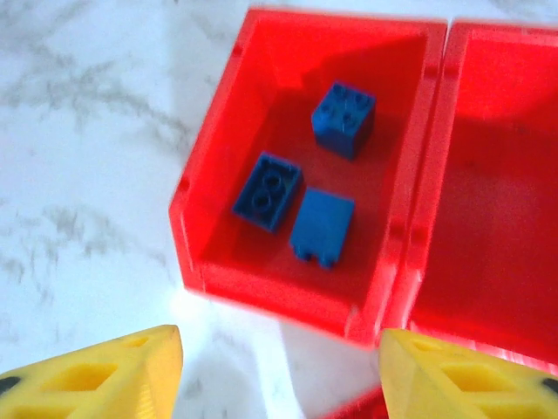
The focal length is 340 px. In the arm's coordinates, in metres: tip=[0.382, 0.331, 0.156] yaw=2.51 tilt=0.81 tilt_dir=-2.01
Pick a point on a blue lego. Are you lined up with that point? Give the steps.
Blue lego: at (324, 216)
Going straight down, the gripper lands at: (325, 343)
Gap right in the image ≈ 0.006 m
Gap up in the image ≈ 0.074 m
Image right, in the arm's axes = (cos(yaw), sin(yaw)) = (cos(2.51), sin(2.51)) = (-0.807, 0.590)
Image up, in the arm's axes = (-sin(yaw), cos(yaw)) = (-0.590, -0.807)
Move = gap right × image right + gap up × image up = 0.006 × (-0.807, 0.590) + 0.074 × (-0.590, -0.807) = (-0.049, -0.056) m
Target = tip + move = (0.382, 0.331) + (-0.049, -0.056) = (0.333, 0.275) m
Distance to move = √((-0.049)² + (-0.056)²) = 0.074 m
Lined up (within 0.02 m)? 0.074 ≥ 0.02, so no
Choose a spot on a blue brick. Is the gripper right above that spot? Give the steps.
Blue brick: at (264, 201)
Going straight down, the gripper lands at: (325, 343)
Gap right in the image ≈ -0.037 m
Gap up in the image ≈ 0.092 m
Image right, in the arm's axes = (cos(yaw), sin(yaw)) = (cos(2.51), sin(2.51)) = (-0.807, 0.590)
Image up, in the arm's axes = (-sin(yaw), cos(yaw)) = (-0.590, -0.807)
Move = gap right × image right + gap up × image up = -0.037 × (-0.807, 0.590) + 0.092 × (-0.590, -0.807) = (-0.024, -0.096) m
Target = tip + move = (0.382, 0.331) + (-0.024, -0.096) = (0.358, 0.235) m
Distance to move = √((-0.024)² + (-0.096)²) = 0.099 m
Lined up (within 0.02 m)? 0.099 ≥ 0.02, so no
